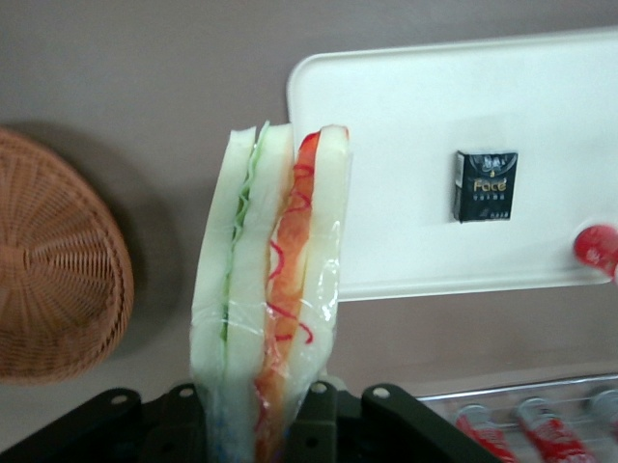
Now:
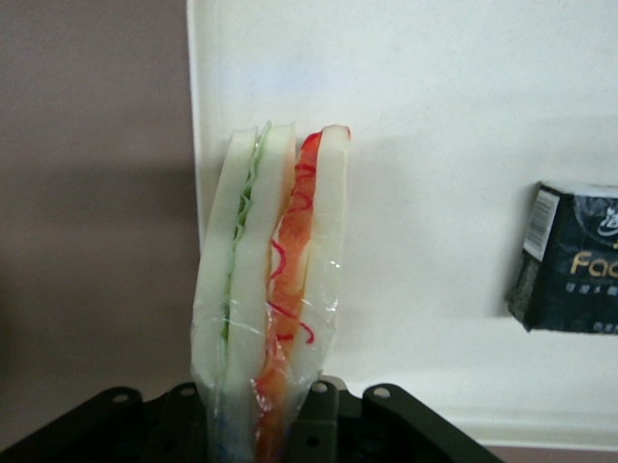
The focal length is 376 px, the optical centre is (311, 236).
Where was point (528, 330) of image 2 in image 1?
[461, 222]
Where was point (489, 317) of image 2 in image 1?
[445, 223]
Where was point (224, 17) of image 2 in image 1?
[302, 93]
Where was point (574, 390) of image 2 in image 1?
[496, 258]
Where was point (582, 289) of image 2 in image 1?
[481, 198]
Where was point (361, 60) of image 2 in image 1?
[366, 104]
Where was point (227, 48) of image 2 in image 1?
[304, 106]
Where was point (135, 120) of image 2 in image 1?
hidden
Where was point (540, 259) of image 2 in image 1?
[461, 187]
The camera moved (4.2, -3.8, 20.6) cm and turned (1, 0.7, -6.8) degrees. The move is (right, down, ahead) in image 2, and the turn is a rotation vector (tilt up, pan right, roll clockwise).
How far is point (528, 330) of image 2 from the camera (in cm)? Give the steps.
Same point in image 1: (461, 222)
Lens distortion: small
With the camera's turn undone = (461, 222) rotated by (-1, -0.7, 6.8) degrees = (456, 246)
Parallax in y = 246 - 330 = -84 px
Pixels from centre = 246 - 236 = 10 px
Depth = (focal length * move down - pixels from centre * move ahead) / parallax = (376 * (-3.8) - 10 * 20.6) / (-84) = (-1428.8 - 206) / (-84) = -1634.8 / (-84) = 19.5 cm
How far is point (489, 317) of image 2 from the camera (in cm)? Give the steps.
Same point in image 1: (445, 223)
Lens distortion: small
With the camera's turn undone = (445, 223) rotated by (-1, -0.7, 6.8) degrees = (440, 245)
Parallax in y = 245 - 317 = -72 px
Pixels from centre = 245 - 236 = 9 px
Depth = (focal length * move down - pixels from centre * move ahead) / parallax = (376 * (-3.8) - 9 * 20.6) / (-72) = (-1428.8 - 185.4) / (-72) = -1614.2 / (-72) = 22.4 cm
